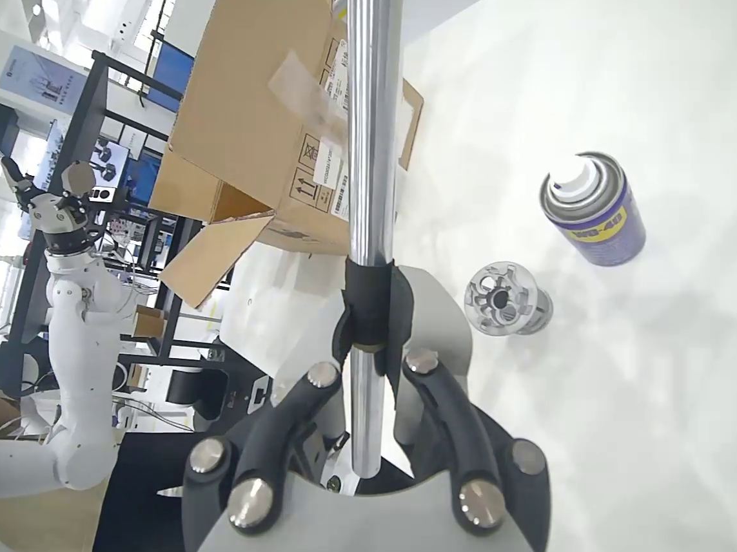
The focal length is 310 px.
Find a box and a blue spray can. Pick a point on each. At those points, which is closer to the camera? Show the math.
Box: pixel (239, 162), depth ≈ 26.7 cm
Blue spray can: pixel (586, 198), depth ≈ 16.6 cm
Comparison: 16.6 < 26.7
Answer: blue spray can
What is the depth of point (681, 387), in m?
0.191
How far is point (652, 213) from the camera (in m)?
0.221
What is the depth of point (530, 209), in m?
0.291
